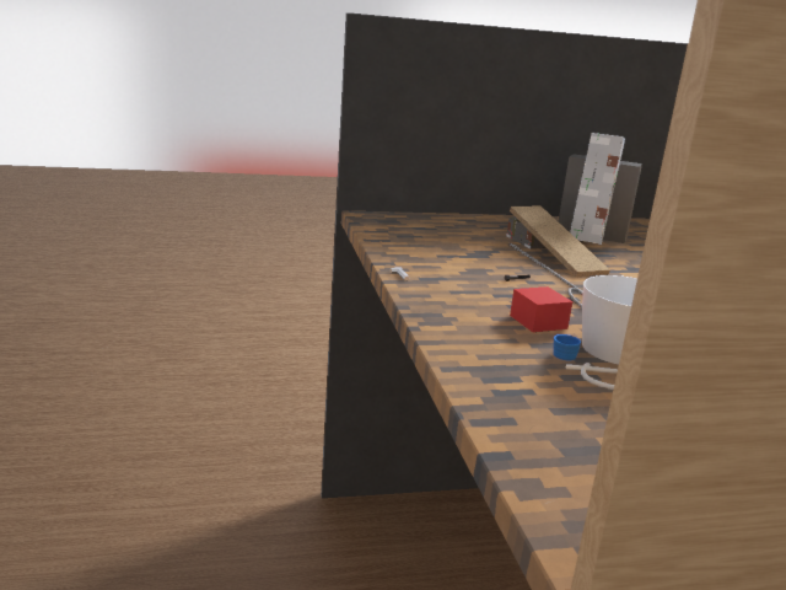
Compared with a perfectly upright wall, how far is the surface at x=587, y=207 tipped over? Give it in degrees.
15
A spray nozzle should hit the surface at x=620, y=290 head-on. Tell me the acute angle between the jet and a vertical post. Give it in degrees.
83
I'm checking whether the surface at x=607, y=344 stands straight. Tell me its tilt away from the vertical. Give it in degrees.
10
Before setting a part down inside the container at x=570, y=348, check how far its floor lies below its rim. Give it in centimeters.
2.0
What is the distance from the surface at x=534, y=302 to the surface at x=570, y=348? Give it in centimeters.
9.6
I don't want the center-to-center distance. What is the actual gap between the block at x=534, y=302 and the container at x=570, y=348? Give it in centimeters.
5.5
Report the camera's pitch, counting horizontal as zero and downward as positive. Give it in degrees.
21
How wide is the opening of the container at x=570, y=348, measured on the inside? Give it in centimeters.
2.9
